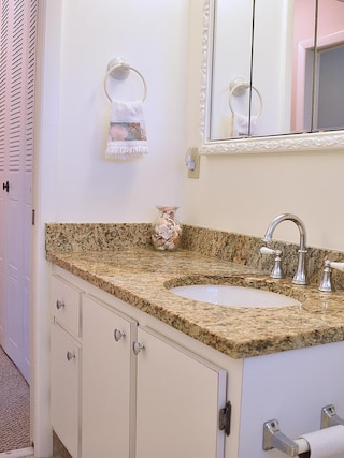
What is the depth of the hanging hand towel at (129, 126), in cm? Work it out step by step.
Endpoints: (126, 101), (126, 158)
Physical span ≈ 21.0 cm
Span in pixels = 158 - 101 = 57 px
Focal length ≈ 530 px
Depth = focal length × physical span / span in pixels = 530 × 21.0 / 57 = 195.3 cm
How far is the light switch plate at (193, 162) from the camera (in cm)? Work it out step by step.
Endpoints: (193, 147), (192, 178)
Physical span ≈ 12.3 cm
Span in pixels = √((193 - 192)² + (178 - 147)²) = 31 px
Depth = focal length × physical span / span in pixels = 530 × 12.3 / 31 = 210.3 cm
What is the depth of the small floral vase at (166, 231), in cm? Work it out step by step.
Endpoints: (166, 206), (166, 250)
Physical span ≈ 16.7 cm
Span in pixels = 250 - 206 = 44 px
Depth = focal length × physical span / span in pixels = 530 × 16.7 / 44 = 201.2 cm
